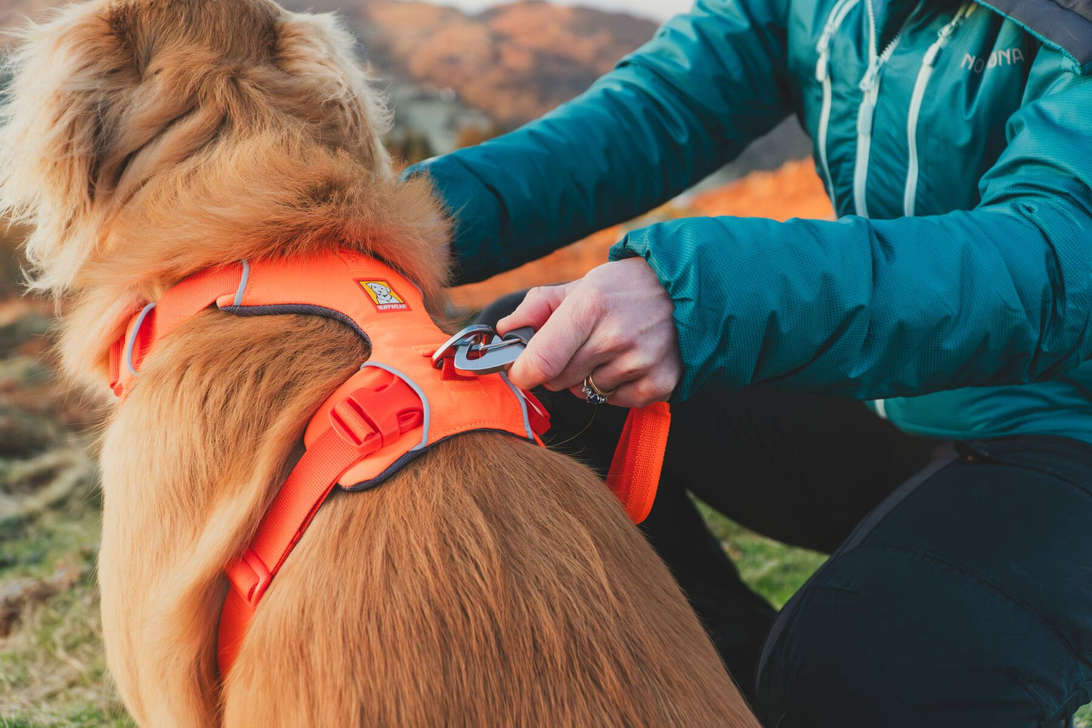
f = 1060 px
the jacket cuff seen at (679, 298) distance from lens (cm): 68.2
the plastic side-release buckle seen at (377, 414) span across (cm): 4.1
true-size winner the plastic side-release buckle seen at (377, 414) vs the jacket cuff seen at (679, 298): jacket cuff
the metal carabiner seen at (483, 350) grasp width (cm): 3.4
